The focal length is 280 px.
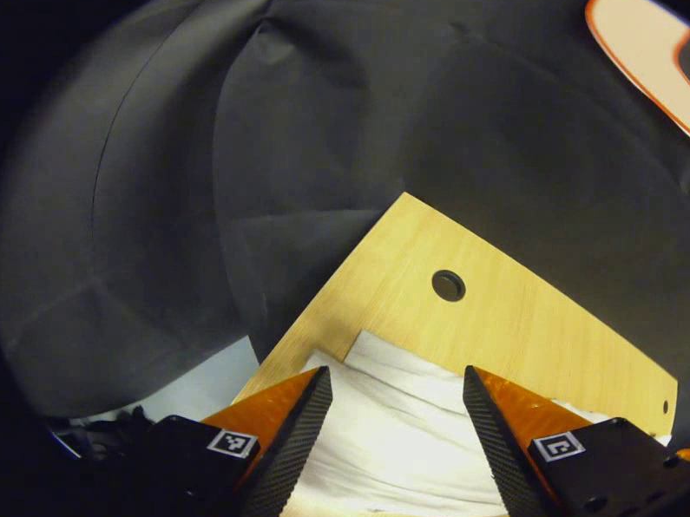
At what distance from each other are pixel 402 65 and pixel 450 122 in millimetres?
116

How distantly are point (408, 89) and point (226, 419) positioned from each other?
392 millimetres

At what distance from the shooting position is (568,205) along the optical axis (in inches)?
11.79

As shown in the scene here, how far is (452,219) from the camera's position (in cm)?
50.2

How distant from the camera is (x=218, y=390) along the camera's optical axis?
80.4cm

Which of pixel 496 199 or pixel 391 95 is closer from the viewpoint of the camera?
pixel 391 95

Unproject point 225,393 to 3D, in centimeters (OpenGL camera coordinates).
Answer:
(-44.5, -52.0, -80.6)

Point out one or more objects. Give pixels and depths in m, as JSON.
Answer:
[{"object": "wooden counter", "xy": [504, 319], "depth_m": 0.378}, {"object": "trousers", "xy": [400, 431], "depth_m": 0.247}]

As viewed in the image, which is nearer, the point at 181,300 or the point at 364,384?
the point at 364,384

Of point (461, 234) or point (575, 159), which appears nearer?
point (575, 159)

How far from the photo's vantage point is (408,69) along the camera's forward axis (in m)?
0.25

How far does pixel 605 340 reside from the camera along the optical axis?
38.4cm

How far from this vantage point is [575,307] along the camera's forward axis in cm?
42.5

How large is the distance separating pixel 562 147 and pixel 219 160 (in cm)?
46.2

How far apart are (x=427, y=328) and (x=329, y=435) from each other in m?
0.20

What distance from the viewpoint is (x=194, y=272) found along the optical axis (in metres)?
0.50

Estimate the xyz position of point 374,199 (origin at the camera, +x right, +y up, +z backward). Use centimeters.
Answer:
(5.3, 12.6, -51.2)

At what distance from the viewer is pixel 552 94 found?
193 millimetres
